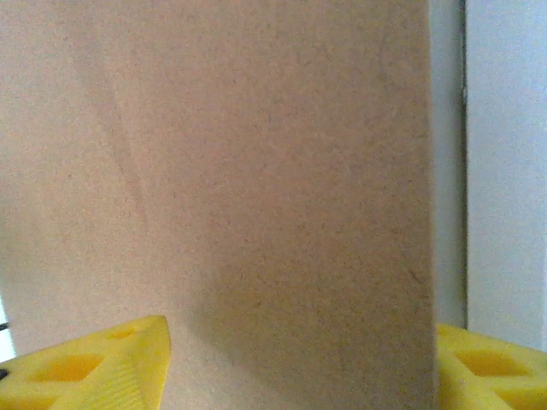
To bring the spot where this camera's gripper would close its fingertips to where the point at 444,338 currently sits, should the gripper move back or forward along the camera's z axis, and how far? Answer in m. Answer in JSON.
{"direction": "back", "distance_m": 0.019}

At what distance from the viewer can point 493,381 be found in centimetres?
5.8

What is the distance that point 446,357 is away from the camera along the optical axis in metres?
0.066

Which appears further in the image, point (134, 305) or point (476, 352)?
point (134, 305)

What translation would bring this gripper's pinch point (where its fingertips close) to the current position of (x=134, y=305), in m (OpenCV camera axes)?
(-0.056, 0.005, 0.043)

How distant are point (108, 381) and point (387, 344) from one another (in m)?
0.058

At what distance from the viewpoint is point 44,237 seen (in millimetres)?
179

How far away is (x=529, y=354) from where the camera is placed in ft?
0.218

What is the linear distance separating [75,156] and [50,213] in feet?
0.150

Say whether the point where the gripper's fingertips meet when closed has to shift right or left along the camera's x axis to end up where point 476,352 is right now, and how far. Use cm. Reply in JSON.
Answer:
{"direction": "right", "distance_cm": 4.2}

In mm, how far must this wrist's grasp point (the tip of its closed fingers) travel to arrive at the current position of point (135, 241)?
66

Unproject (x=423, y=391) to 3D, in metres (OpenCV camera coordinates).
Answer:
(0.033, 0.039, 0.071)

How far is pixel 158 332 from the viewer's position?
8.6 centimetres

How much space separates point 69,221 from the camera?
6.18 inches

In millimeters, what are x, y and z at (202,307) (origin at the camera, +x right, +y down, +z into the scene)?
(-22, 33, 110)

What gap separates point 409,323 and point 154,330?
60 millimetres

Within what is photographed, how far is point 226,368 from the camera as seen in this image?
110mm

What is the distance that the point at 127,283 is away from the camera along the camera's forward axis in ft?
0.446

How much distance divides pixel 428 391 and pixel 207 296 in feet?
0.218

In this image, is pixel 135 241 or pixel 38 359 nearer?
pixel 38 359

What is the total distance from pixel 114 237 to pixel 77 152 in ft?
0.129

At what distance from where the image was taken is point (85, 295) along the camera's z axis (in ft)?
0.538

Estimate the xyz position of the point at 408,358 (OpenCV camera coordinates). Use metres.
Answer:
(0.030, 0.033, 0.072)
